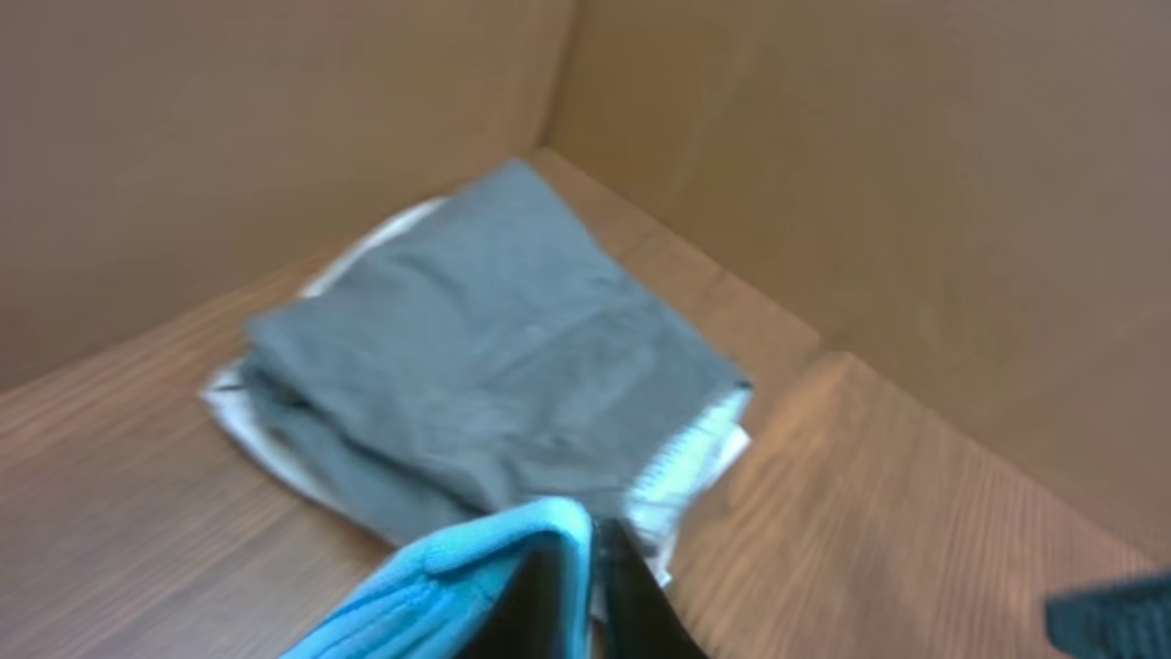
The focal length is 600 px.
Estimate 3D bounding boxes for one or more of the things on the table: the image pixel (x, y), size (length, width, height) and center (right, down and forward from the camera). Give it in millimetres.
gray folded cloth: [487, 356]; [248, 227, 121]; [-51, 31, 382] mm

